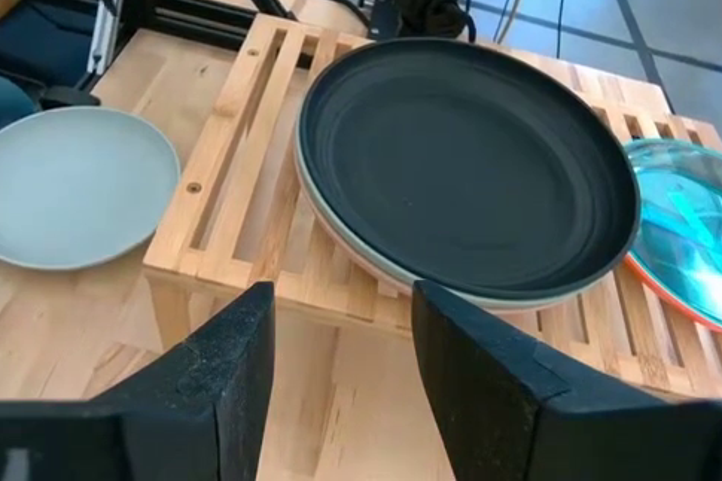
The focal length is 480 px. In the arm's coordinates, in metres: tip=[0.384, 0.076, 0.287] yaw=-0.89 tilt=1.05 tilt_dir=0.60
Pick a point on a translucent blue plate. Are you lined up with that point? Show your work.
Translucent blue plate: pixel (704, 258)
Where the gripper would land if lowered straight down: below the image
Offset right in the image ≈ 0.266 m
Offset up in the image ≈ 0.118 m
Image right, in the arm's axes = (cos(yaw), sin(yaw)) = (cos(-0.89), sin(-0.89)) = (0.629, -0.777)
Image up, in the arm's axes = (-sin(yaw), cos(yaw)) = (0.777, 0.629)
Move = offset right × image right + offset up × image up = 0.266 × (0.629, -0.777) + 0.118 × (0.777, 0.629) = (0.259, -0.132) m
Goal = tip + move = (0.384, 0.076) + (0.259, -0.132) = (0.643, -0.056) m
Distance to move = √(0.259² + (-0.132)²) = 0.291 m
Lined up (within 0.02 m)? 0.291 ≥ 0.02, so no
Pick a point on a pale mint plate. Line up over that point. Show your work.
Pale mint plate: pixel (66, 183)
Where the gripper would land if lowered straight down: below the image
Offset right in the image ≈ -0.205 m
Offset up in the image ≈ 0.265 m
Image right, in the arm's axes = (cos(yaw), sin(yaw)) = (cos(-0.89), sin(-0.89)) = (0.629, -0.777)
Image up, in the arm's axes = (-sin(yaw), cos(yaw)) = (0.777, 0.629)
Move = offset right × image right + offset up × image up = -0.205 × (0.629, -0.777) + 0.265 × (0.777, 0.629) = (0.077, 0.326) m
Goal = tip + move = (0.384, 0.076) + (0.077, 0.326) = (0.461, 0.402) m
Distance to move = √(0.077² + 0.326²) = 0.335 m
Lined up already (within 0.02 m)? 0.335 ≥ 0.02, so no
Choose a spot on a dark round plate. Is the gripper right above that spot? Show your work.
Dark round plate: pixel (466, 166)
Where the gripper would land if lowered straight down: below the image
Offset right in the image ≈ 0.103 m
Offset up in the image ≈ 0.152 m
Image right, in the arm's axes = (cos(yaw), sin(yaw)) = (cos(-0.89), sin(-0.89)) = (0.629, -0.777)
Image up, in the arm's axes = (-sin(yaw), cos(yaw)) = (0.777, 0.629)
Move = offset right × image right + offset up × image up = 0.103 × (0.629, -0.777) + 0.152 × (0.777, 0.629) = (0.183, 0.016) m
Goal = tip + move = (0.384, 0.076) + (0.183, 0.016) = (0.567, 0.092) m
Distance to move = √(0.183² + 0.016²) = 0.184 m
Lined up (within 0.02 m)? 0.184 ≥ 0.02, so no
